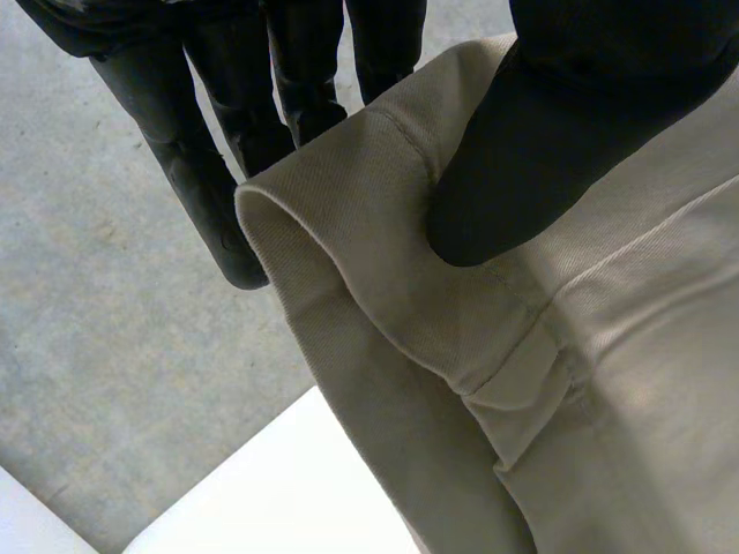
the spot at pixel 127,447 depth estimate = 71.6 centimetres
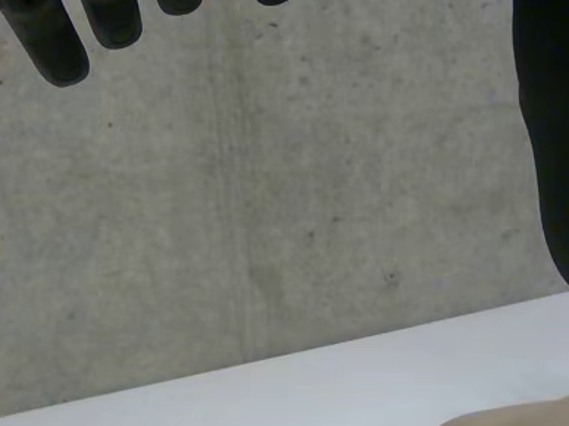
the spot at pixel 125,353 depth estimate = 70.0 centimetres
